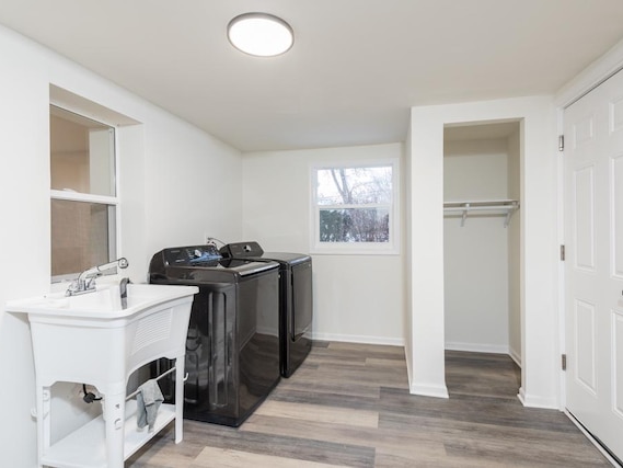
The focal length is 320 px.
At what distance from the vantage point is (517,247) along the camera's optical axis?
277 cm

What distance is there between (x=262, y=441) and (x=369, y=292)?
1.96 metres

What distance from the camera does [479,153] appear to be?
10.4 feet

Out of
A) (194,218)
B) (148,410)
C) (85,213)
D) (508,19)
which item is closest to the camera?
(508,19)

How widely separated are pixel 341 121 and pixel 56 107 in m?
1.96

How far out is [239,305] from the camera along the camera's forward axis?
2.06 metres

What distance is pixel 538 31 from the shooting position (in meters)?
1.48

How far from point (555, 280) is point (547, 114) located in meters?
1.16

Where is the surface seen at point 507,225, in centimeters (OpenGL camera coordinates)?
(196, 9, -310)

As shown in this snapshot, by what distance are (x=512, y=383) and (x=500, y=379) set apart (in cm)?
9

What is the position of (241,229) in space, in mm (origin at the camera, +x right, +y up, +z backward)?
(-831, 53, -3784)

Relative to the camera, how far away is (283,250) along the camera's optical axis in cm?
376

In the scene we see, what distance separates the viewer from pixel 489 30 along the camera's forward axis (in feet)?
4.83

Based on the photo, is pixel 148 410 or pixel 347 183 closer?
pixel 148 410

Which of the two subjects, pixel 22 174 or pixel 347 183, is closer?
pixel 22 174

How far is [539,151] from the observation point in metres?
2.19

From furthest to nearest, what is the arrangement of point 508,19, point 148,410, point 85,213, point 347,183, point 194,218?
1. point 347,183
2. point 194,218
3. point 85,213
4. point 148,410
5. point 508,19

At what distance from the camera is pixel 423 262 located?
240 centimetres

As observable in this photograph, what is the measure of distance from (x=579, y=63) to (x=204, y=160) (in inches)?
113

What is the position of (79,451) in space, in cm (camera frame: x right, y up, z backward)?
(-115, -108, -160)

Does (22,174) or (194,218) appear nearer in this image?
(22,174)

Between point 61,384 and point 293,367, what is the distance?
1647mm

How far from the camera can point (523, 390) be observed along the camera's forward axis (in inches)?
88.8
